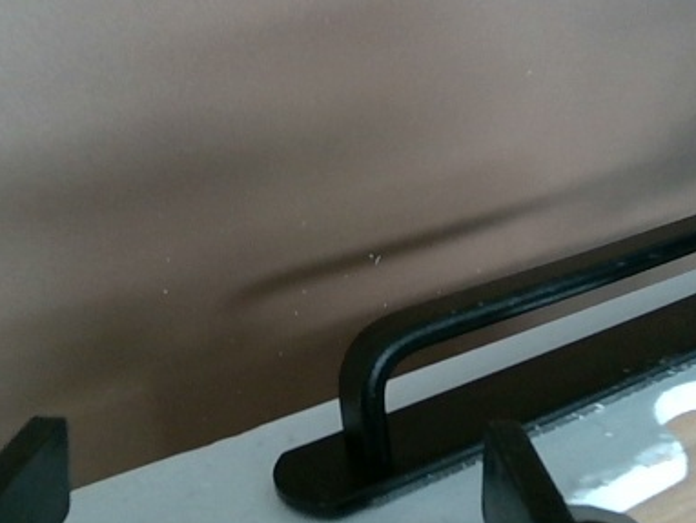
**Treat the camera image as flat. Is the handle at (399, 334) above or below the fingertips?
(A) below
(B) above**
B

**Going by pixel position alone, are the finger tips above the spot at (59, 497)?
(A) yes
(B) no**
A

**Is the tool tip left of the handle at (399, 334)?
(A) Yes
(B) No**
A

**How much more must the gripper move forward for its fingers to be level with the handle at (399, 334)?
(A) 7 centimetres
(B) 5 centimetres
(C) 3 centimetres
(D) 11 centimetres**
C

